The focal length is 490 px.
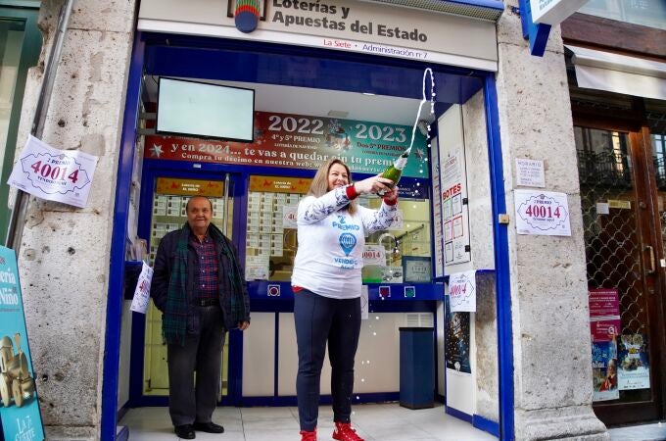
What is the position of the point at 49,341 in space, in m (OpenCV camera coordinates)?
(-1.52, 0.65, 2.63)

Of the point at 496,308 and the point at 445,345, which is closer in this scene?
the point at 496,308

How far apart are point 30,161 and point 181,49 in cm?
116

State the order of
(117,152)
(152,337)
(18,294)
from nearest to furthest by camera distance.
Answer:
1. (18,294)
2. (117,152)
3. (152,337)

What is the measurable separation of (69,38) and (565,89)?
3.35 m

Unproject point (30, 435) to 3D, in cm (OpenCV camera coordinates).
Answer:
(-134, 95, 218)

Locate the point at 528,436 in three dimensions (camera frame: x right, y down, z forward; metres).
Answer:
(1.22, 1.35, 3.07)

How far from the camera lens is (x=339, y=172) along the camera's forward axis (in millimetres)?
2957

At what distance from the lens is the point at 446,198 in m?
4.22

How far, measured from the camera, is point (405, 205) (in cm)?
477

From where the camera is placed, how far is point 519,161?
11.1 feet

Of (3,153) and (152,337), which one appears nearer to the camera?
(3,153)

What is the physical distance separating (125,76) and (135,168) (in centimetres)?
100

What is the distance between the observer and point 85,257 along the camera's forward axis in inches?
108

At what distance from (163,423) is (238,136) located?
87.1 inches

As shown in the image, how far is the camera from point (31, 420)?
7.29 feet

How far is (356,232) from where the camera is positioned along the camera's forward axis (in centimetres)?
291

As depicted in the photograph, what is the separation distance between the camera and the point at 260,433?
10.9 ft

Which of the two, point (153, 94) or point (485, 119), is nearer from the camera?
point (485, 119)

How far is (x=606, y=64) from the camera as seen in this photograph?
3.73 meters

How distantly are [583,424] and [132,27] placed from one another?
3800 mm

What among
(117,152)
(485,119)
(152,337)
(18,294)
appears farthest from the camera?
(152,337)

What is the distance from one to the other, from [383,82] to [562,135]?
4.40ft
